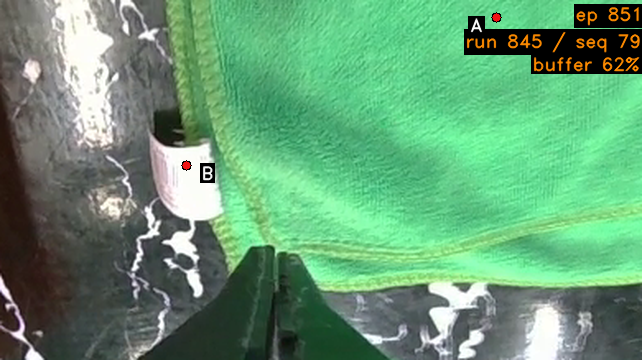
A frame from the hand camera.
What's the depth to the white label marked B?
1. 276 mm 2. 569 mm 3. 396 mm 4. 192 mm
4.
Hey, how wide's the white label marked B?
19 mm
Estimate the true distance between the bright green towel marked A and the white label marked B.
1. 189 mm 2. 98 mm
2.
